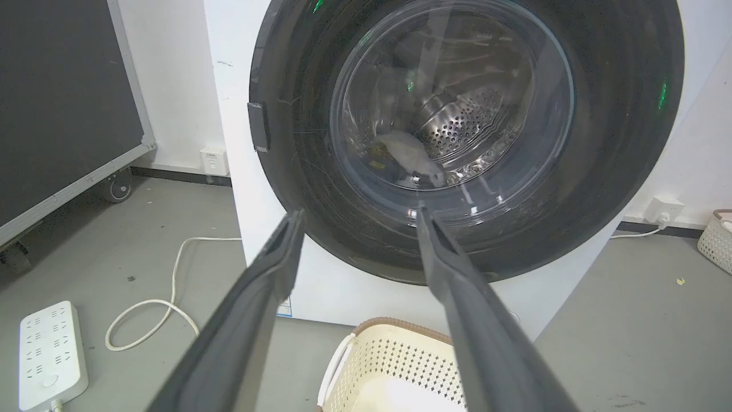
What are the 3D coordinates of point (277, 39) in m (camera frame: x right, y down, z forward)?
(-0.095, -0.177, 0.305)

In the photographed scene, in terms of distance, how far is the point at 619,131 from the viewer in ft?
1.00

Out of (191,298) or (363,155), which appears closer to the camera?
(363,155)

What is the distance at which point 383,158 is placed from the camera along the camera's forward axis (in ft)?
1.43

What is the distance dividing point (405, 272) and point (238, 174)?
302mm

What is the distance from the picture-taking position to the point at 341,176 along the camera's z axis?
0.42 metres

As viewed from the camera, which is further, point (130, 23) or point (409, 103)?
point (130, 23)

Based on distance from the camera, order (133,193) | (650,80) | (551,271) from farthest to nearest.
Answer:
(133,193) > (551,271) > (650,80)

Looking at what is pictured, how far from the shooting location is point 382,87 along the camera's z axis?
1.240ft

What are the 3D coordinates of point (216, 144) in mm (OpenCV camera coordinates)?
(-542, -205, 1030)

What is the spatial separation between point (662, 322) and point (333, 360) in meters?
0.90

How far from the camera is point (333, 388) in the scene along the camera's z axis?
40.5 cm

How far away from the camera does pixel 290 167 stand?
1.263 feet

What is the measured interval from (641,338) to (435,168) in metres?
0.74

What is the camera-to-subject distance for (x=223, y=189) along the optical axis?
3.623 feet

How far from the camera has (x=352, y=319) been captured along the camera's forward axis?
1.960ft

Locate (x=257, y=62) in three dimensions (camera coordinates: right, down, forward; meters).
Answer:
(-0.121, -0.159, 0.319)

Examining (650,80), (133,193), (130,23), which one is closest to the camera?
(650,80)

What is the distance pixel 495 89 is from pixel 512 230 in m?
0.20

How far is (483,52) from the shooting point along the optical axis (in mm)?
341

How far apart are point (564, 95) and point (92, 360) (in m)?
0.94

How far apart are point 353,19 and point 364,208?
251 millimetres
